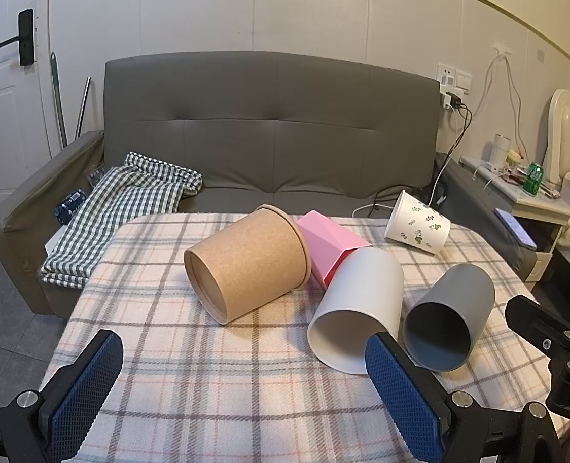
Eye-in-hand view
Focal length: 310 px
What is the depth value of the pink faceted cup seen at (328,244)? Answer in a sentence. The camera is 0.305 meters from the pink faceted cup seen at (328,244).
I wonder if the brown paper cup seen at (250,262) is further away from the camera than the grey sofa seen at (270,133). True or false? False
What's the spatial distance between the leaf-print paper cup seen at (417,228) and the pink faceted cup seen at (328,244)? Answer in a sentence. I get 0.160 meters.
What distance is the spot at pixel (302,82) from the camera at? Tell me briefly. Close to 0.891 meters.
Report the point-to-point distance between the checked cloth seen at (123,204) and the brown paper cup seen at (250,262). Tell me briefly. Around 0.626 meters, point to point.
